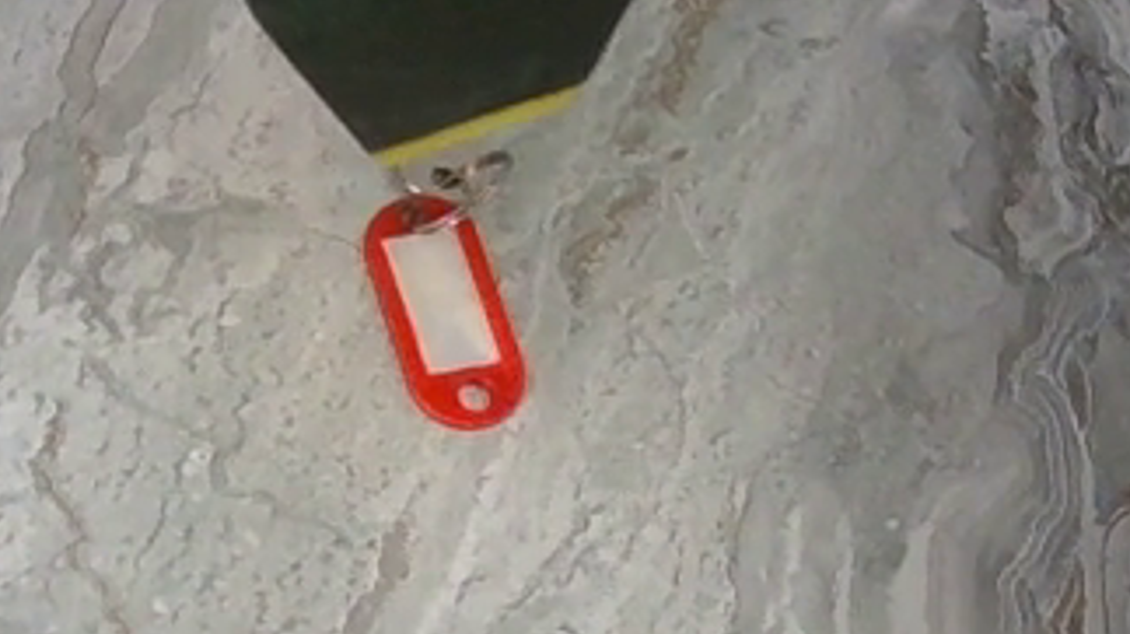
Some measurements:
Query: For a 0.4 in opening, is the red key tag located at 435,288 narrow enough? True or false?
Result: false
